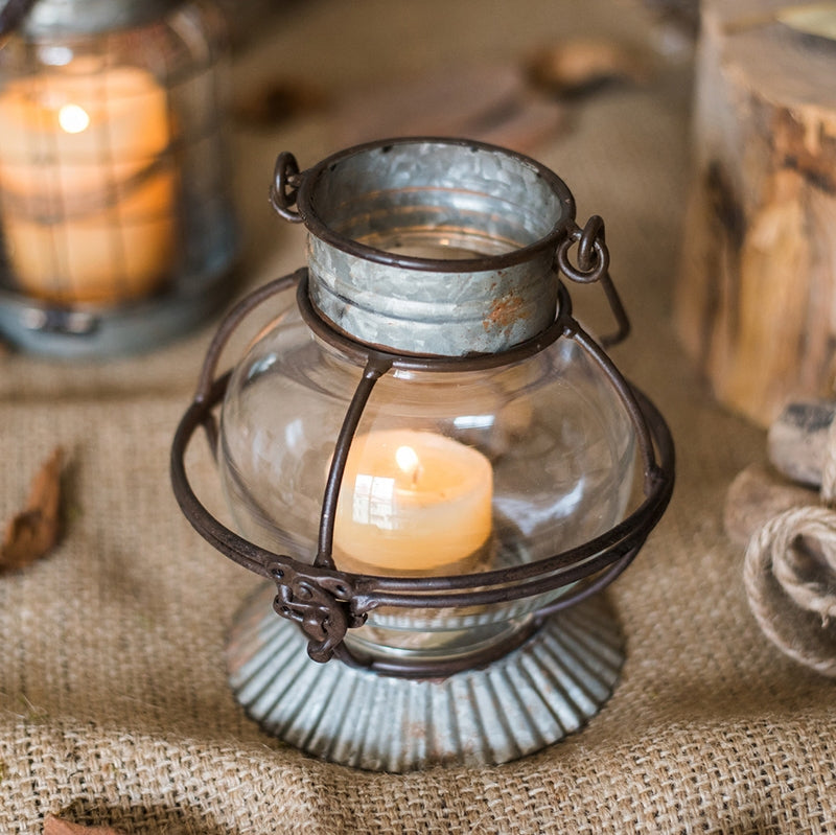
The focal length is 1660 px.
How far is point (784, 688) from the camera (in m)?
0.514
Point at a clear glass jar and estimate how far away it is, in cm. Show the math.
Location: (482, 427)
Endpoints: (218, 449), (629, 493)
Apparent size = sqrt((629 - 218)^2 + (493 - 449)^2) = 413 px
Actual size ≈ 11.5 cm
Depth = focal length * actual size / apparent size = 1660 * 11.5 / 413 = 46.2 cm
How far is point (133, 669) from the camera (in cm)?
52.8
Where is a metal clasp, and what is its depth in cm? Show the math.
Location: (316, 607)
Endpoints: (277, 562), (342, 642)
Apparent size = sqrt((342 - 277)^2 + (642 - 562)^2) = 103 px
Actual size ≈ 2.7 cm
Depth = focal length * actual size / apparent size = 1660 * 2.7 / 103 = 43.5 cm
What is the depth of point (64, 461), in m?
0.618
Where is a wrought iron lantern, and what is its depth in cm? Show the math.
Location: (427, 462)
Endpoints: (422, 765), (427, 138)
Apparent size = sqrt((427 - 422)^2 + (765 - 138)^2) = 627 px
Actual size ≈ 17.6 cm
Depth = focal length * actual size / apparent size = 1660 * 17.6 / 627 = 46.6 cm
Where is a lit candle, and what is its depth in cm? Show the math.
Location: (412, 505)
Endpoints: (337, 517), (491, 492)
Apparent size = sqrt((491 - 337)^2 + (517 - 492)^2) = 156 px
Actual size ≈ 4.3 cm
Depth = focal length * actual size / apparent size = 1660 * 4.3 / 156 = 45.8 cm
